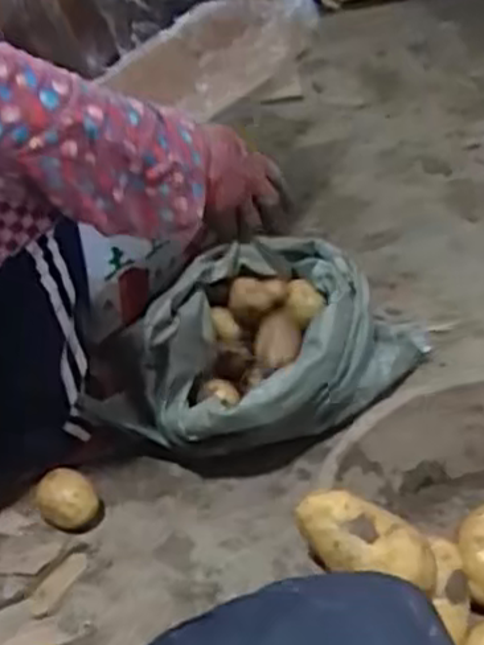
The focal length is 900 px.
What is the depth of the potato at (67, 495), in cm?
96.1
